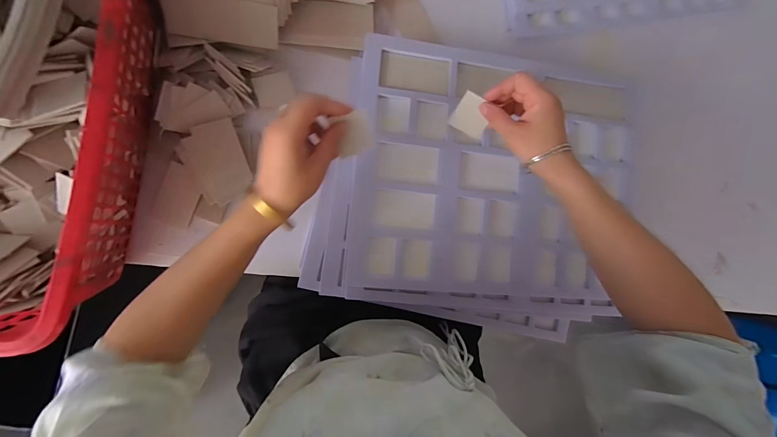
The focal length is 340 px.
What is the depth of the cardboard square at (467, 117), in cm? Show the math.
Edge pixels: (482, 97), (461, 131)
Physical span ≈ 4.9 cm
Span in pixels = sqrt((482 - 461)^2 + (131 - 97)^2) = 40 px
Distance from the camera = focal length * physical span / span in pixels = 340 * 4.9 / 40 = 41.7 cm
